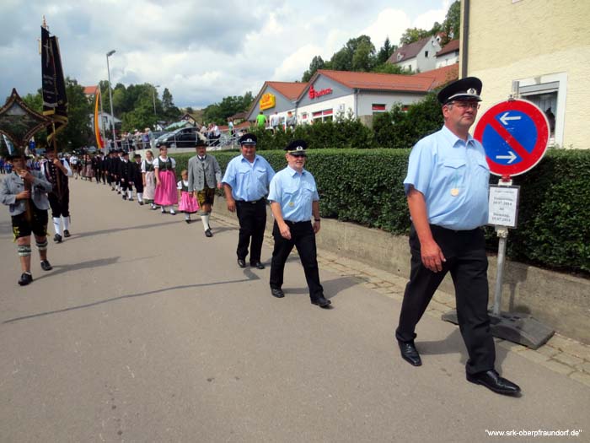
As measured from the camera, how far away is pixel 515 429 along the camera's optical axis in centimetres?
259

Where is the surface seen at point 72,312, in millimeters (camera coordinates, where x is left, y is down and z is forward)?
(2490, 1020, 4691)

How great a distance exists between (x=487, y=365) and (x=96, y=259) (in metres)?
6.36

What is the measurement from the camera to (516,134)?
3730 millimetres

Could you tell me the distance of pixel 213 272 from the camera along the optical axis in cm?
611

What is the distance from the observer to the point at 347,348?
3.68m

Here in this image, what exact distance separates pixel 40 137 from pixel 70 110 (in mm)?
15533

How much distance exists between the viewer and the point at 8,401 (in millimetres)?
3004

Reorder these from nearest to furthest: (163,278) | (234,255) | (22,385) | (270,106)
(22,385)
(163,278)
(234,255)
(270,106)

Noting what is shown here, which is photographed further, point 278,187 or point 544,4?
point 544,4

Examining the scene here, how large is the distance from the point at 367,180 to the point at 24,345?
4.52m

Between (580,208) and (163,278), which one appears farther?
(163,278)

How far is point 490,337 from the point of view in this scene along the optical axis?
3029mm

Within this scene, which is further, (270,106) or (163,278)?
(270,106)

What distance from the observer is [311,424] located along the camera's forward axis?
2.66 m

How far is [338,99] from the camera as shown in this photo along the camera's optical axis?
30688 mm

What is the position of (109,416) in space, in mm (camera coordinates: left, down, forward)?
(1241, 1300, 2795)

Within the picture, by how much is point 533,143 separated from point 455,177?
3.95 ft

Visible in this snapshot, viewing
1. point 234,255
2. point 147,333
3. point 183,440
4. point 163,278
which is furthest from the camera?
point 234,255

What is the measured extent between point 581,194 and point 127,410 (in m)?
3.94

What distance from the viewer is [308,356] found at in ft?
11.6

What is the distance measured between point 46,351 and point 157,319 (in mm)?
1028

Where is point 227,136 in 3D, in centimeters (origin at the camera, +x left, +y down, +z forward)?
(445, -558, 2742)
